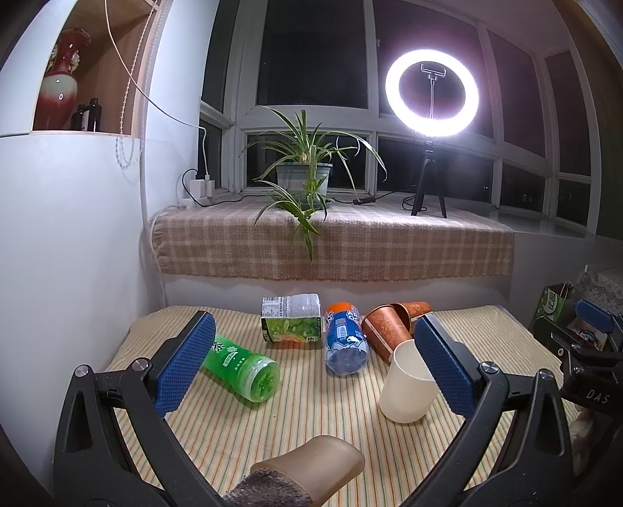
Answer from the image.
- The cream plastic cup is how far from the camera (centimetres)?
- 21.1 centimetres.
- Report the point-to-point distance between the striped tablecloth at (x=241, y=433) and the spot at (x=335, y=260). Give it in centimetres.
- 36.9 centimetres.
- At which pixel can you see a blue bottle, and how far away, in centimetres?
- (x=345, y=343), 30.9 centimetres
